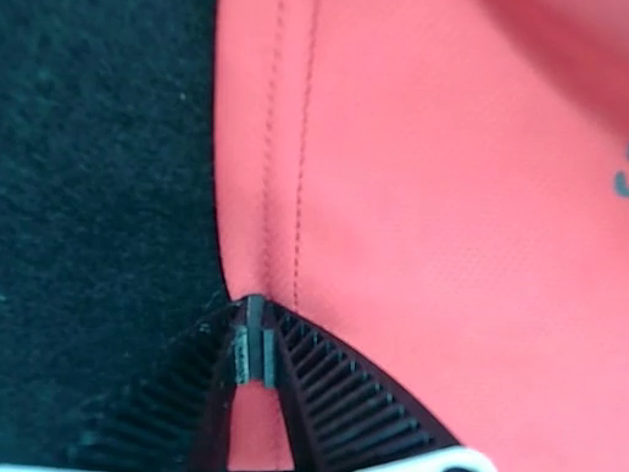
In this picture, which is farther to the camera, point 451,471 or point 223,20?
point 223,20

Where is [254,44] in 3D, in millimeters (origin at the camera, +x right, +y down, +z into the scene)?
(-13, -40, 116)

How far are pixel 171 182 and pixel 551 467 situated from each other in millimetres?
134

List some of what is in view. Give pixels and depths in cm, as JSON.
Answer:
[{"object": "red shirt", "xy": [445, 189], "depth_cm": 13.1}]

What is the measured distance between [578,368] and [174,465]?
0.115m

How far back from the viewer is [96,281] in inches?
5.10

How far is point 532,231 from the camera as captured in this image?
137mm

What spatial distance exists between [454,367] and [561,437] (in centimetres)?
4.0

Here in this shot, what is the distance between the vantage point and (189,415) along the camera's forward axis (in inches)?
3.57

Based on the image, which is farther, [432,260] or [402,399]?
[432,260]

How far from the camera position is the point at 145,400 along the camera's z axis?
0.090 m

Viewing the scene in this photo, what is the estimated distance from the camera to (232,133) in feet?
0.397

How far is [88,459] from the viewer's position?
79mm

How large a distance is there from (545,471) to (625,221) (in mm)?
77

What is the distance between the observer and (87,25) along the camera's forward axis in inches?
4.66

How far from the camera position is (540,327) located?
146 mm

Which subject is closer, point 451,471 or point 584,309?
point 451,471

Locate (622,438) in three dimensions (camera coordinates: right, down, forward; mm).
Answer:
(89, 58, 157)
